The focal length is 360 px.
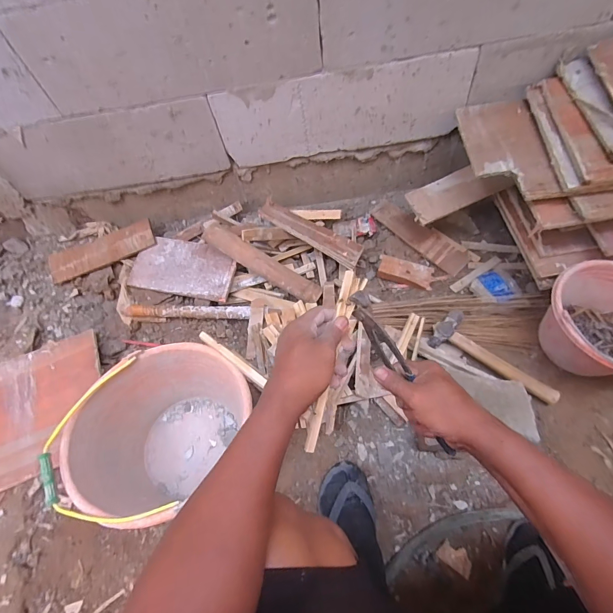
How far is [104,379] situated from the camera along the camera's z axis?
0.65 metres

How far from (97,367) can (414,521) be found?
32.26 inches

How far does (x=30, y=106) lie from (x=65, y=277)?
0.46 m

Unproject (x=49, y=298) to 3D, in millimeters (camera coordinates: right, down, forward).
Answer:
(-771, -23, 1068)

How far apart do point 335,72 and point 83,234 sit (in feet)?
2.97

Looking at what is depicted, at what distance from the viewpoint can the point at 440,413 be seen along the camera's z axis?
37.5 centimetres

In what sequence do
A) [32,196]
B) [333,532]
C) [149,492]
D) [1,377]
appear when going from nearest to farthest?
1. [333,532]
2. [149,492]
3. [1,377]
4. [32,196]

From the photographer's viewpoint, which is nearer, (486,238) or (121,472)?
(121,472)

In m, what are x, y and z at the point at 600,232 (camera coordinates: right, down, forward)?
(0.635, -0.160, 0.770)

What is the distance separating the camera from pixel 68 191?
104.8 centimetres

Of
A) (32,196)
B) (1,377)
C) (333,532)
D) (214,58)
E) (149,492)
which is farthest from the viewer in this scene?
(32,196)

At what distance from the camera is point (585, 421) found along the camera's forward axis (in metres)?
0.78

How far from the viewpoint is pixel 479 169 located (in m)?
0.79

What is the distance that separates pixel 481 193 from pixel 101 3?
3.053ft

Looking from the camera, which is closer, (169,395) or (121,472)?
(121,472)

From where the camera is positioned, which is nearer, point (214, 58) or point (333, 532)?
point (333, 532)

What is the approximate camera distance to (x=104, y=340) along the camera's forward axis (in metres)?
0.98

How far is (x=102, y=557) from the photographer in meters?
0.71

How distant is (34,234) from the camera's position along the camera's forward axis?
1163mm

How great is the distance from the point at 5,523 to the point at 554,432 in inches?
46.40

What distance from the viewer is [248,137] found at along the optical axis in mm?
946

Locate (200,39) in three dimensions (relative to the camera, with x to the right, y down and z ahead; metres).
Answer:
(-0.221, -0.558, 0.744)

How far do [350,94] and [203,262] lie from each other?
583 millimetres
